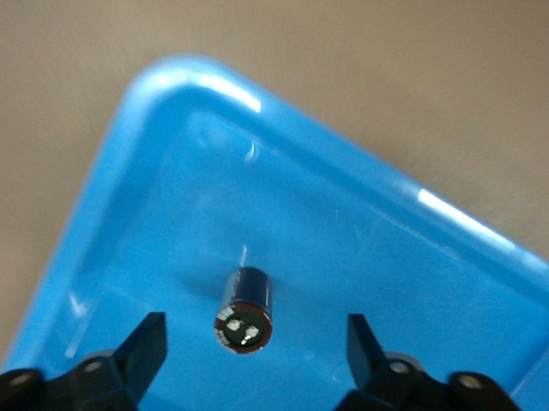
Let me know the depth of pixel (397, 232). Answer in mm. The depth is 209 millimetres.
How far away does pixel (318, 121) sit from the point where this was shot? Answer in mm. It's roughly 196 millimetres from the lens.
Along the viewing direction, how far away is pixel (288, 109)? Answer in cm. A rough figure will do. 16 centimetres from the camera.
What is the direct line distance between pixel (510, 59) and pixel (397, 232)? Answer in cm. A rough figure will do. My estimate is 12 centimetres.
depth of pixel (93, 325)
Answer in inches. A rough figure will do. Its depth is about 9 inches.
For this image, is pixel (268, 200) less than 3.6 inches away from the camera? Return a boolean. False
